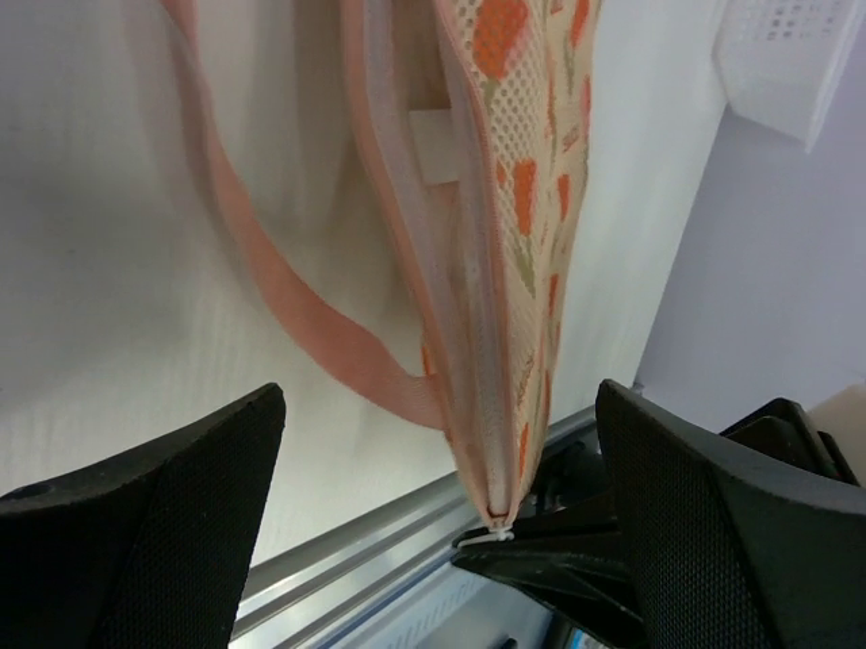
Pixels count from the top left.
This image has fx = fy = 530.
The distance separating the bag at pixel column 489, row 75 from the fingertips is 8.2 cm.
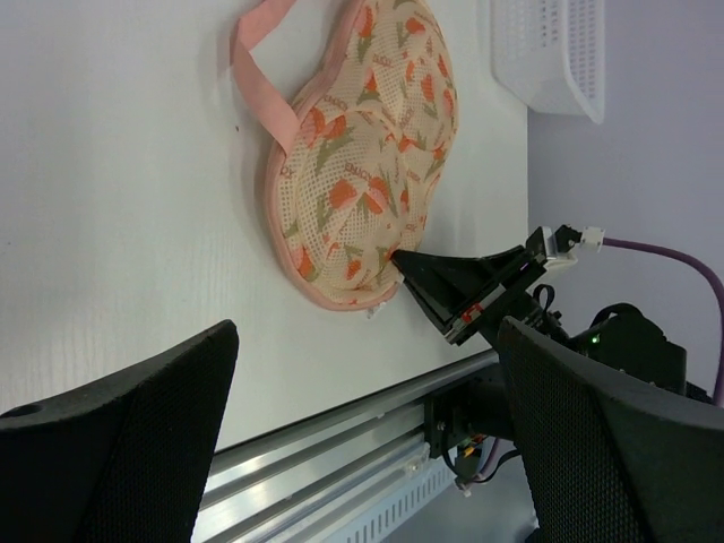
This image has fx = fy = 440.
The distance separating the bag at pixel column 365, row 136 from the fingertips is 22.4 cm.
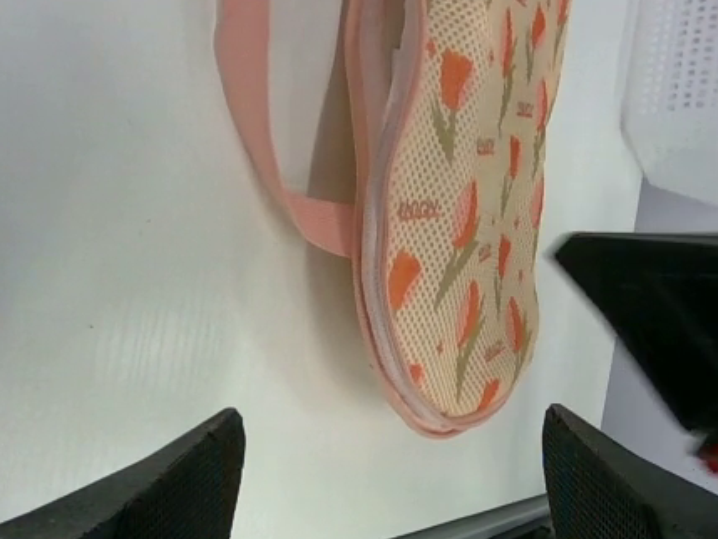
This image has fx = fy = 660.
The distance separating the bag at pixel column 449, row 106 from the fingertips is 14.8 cm.
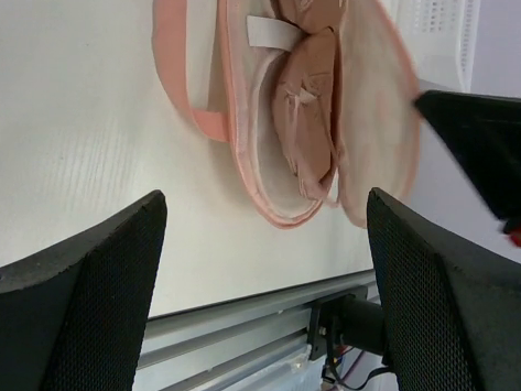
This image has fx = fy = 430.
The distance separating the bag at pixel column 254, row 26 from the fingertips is 20.4 cm.
